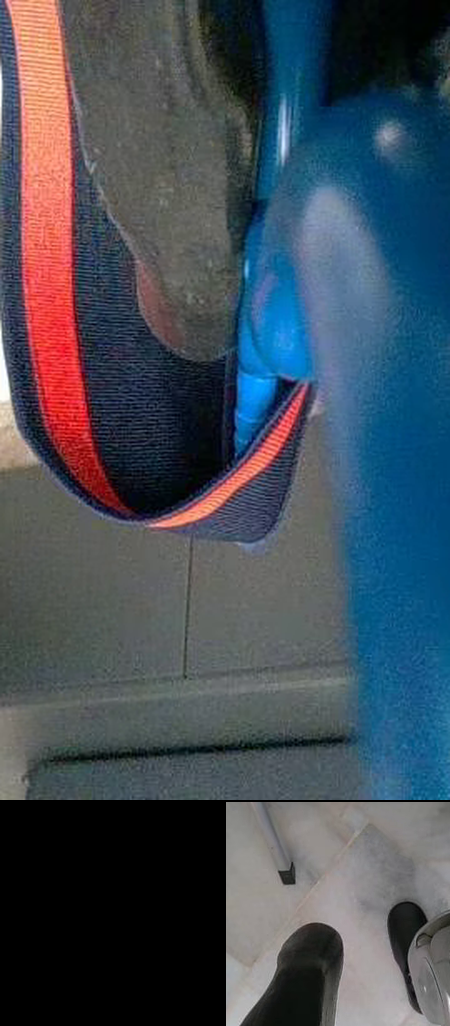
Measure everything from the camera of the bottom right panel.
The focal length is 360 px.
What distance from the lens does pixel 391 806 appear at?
59.6cm

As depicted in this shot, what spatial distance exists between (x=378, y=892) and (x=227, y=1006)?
32.6cm

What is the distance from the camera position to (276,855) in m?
0.568

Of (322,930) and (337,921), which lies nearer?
(322,930)

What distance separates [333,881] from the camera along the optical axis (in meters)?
0.613

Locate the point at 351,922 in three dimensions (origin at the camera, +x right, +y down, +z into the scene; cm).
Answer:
(2.4, 1.4, 61.2)

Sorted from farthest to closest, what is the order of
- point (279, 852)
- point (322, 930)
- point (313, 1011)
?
point (279, 852) → point (322, 930) → point (313, 1011)

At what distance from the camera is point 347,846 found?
23.90 inches

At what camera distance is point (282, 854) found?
0.571 metres

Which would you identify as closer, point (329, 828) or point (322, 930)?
point (322, 930)

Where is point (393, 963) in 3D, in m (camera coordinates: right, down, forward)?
(0.093, 0.082, 0.607)

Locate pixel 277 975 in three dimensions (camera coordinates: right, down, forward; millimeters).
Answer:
(-13, 13, 78)

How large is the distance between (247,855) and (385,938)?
269 millimetres

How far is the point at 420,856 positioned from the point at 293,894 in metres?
0.219

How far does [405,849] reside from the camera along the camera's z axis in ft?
1.956

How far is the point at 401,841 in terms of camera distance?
59.6 cm

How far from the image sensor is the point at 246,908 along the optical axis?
63.4cm

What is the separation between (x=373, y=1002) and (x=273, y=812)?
14.09 inches

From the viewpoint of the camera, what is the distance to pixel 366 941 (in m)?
0.611

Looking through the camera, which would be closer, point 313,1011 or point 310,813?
point 313,1011

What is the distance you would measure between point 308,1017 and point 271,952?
579 millimetres

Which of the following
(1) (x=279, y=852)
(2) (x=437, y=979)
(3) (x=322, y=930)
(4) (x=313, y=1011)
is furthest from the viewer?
(1) (x=279, y=852)
